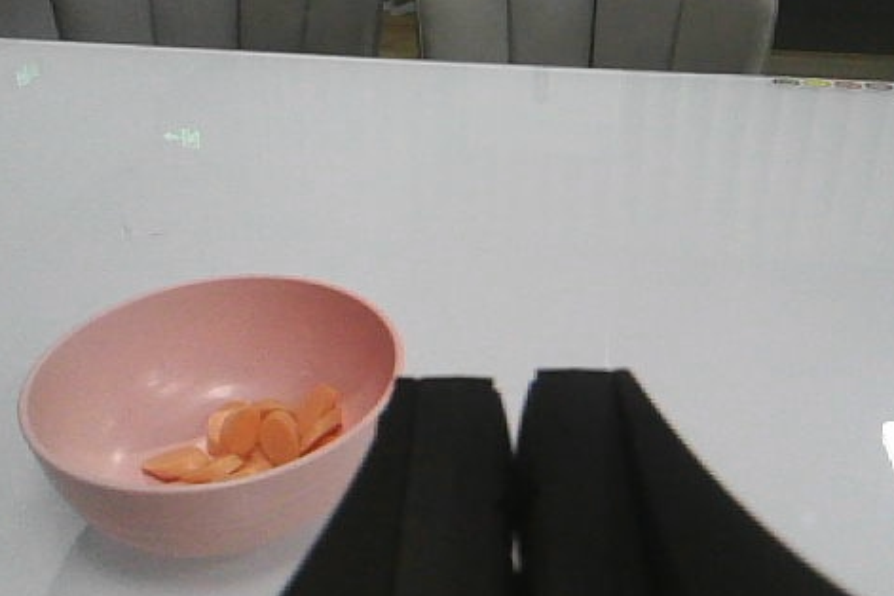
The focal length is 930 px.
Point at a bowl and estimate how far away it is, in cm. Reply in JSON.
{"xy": [128, 390], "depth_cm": 38.7}
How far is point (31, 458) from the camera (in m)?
0.384
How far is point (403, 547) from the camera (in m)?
0.082
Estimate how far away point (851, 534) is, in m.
0.359
